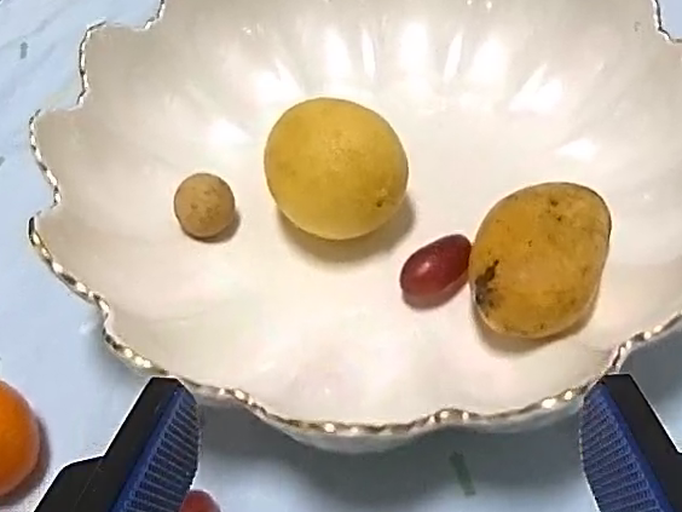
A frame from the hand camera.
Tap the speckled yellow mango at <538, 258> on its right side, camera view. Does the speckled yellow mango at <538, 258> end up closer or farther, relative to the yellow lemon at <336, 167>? Closer.
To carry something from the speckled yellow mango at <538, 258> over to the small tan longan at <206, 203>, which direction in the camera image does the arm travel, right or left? Left.
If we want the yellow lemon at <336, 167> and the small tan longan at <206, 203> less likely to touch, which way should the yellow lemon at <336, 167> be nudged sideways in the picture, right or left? Right.
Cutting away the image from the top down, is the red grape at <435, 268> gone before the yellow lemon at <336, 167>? No.
